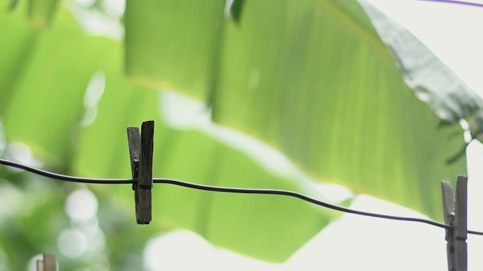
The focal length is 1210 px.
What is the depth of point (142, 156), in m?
0.83
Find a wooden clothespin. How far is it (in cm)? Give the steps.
Location: (142, 169)
Edges: (143, 122), (144, 223)
Size in the image = √((144 - 143)² + (223 - 122)²) = 101 px
Physical size ≈ 7.0 cm
Distance = focal length · physical size / size in the image = 1210 · 7.0 / 101 = 83.9 cm
